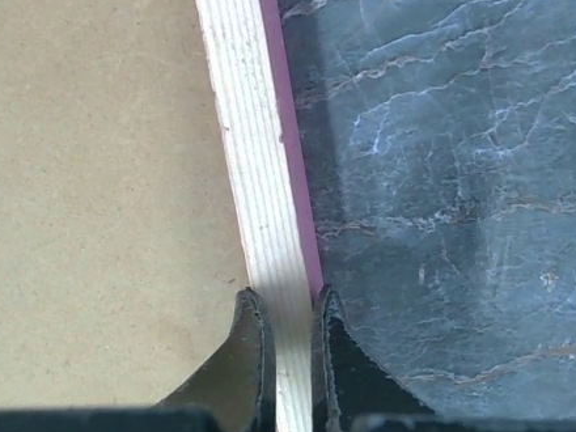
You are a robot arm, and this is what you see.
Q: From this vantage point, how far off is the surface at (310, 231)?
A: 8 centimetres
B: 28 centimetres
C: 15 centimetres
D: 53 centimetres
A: C
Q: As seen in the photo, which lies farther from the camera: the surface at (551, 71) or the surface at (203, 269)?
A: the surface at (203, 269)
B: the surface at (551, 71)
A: A
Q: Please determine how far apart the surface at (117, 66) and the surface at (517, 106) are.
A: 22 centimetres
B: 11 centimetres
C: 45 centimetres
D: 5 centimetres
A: B
